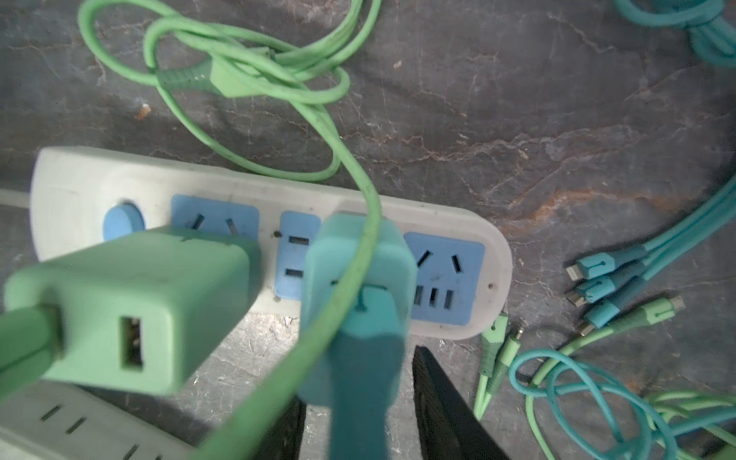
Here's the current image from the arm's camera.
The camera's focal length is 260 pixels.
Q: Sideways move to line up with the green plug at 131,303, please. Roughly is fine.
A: left 5 cm
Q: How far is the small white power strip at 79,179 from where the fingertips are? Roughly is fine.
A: approx. 12 cm
